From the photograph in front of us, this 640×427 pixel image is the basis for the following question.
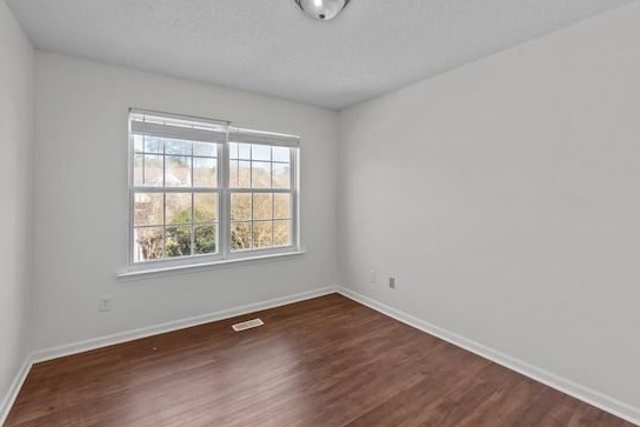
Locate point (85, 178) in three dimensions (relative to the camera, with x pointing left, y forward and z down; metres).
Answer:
(2.05, 2.58, -0.31)

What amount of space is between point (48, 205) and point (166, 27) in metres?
1.74

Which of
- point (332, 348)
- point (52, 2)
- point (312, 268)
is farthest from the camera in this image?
point (312, 268)

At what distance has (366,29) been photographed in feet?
6.98

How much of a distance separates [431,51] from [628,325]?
231 cm

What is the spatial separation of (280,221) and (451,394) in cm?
251

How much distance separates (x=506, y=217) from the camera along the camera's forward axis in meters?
2.50

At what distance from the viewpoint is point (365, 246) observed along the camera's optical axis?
3843 mm

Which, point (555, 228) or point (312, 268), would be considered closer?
point (555, 228)

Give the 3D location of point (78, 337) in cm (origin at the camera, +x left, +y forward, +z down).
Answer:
(207, 258, 105)

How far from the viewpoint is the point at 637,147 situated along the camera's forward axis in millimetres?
1869

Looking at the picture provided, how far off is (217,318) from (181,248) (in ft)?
2.74

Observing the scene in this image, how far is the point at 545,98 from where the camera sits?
7.35ft

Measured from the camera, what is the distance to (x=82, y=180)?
8.44ft

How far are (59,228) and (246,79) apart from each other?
7.01 feet

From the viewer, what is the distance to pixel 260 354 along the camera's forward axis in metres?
2.59

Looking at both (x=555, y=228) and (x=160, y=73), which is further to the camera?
(x=160, y=73)

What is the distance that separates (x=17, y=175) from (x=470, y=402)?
3.40m

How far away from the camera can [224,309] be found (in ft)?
10.9

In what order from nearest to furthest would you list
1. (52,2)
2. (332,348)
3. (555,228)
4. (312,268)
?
(52,2) → (555,228) → (332,348) → (312,268)

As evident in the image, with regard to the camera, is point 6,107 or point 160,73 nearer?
point 6,107

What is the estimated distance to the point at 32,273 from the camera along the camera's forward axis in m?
2.39

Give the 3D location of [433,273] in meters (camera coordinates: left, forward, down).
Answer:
(-1.12, 3.06, 0.59)
